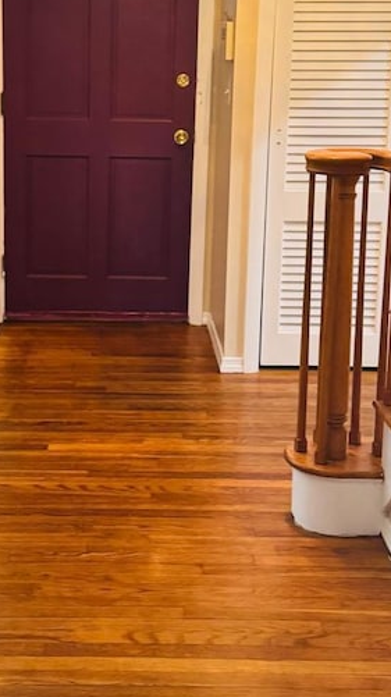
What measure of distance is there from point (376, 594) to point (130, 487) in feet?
2.87

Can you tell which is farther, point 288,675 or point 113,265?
point 113,265

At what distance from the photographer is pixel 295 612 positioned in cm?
269

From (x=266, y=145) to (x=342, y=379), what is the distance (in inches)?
63.1

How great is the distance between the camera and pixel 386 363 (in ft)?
9.88

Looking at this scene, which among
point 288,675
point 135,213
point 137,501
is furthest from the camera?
point 135,213

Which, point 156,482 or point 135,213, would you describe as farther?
point 135,213

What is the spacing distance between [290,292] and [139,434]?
1111mm

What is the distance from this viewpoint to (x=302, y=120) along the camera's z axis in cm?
432

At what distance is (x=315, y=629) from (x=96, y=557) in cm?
63

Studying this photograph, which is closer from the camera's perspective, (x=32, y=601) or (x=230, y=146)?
(x=32, y=601)

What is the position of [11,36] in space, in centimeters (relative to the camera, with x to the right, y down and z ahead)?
(-86, -147, 470)

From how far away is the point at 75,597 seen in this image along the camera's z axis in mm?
2687

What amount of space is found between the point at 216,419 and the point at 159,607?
1.35 metres

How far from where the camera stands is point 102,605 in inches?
105

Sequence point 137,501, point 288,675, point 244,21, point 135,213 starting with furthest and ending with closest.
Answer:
point 135,213
point 244,21
point 137,501
point 288,675

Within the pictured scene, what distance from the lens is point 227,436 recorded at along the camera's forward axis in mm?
3800

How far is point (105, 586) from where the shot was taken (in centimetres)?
275

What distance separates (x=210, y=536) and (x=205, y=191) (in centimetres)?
232

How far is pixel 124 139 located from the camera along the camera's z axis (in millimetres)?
4875

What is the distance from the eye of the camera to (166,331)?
5.01m

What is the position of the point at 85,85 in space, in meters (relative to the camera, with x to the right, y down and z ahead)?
(-0.52, -1.25, 4.79)

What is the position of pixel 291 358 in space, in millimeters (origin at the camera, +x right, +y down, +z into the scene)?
(417, 37, 4574)
